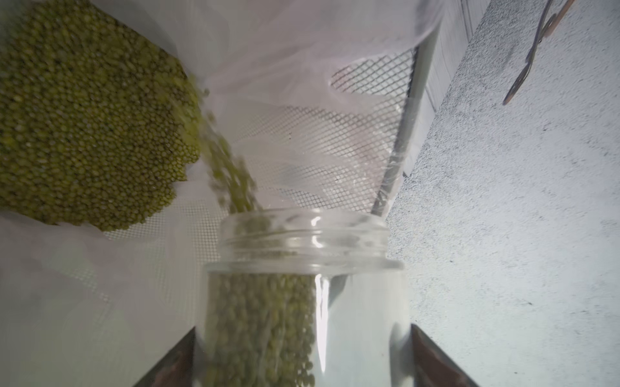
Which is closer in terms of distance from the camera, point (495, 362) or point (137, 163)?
point (137, 163)

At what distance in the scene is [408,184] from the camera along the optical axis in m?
0.437

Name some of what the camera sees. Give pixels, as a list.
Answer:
- opened jar (302,241)
- liner (302,66)

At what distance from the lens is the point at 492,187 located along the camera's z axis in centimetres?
36.7

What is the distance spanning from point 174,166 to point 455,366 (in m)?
0.244

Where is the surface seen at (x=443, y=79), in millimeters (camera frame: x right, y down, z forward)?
(252, -218, 399)

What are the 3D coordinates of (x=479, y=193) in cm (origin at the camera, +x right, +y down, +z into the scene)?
(30.1, -2.0, 37.7)

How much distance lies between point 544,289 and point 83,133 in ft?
1.970

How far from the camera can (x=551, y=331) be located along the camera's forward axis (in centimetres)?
33.0

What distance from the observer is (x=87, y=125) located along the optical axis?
17.8 cm

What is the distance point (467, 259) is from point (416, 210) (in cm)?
11.4

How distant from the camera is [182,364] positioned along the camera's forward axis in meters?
0.073

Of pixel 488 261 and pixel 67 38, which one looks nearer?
pixel 67 38

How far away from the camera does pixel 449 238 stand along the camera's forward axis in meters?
0.397

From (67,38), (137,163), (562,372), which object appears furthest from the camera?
(562,372)

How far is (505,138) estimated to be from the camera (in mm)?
357

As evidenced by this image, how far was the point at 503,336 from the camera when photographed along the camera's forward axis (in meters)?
0.355

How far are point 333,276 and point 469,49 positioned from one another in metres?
0.502
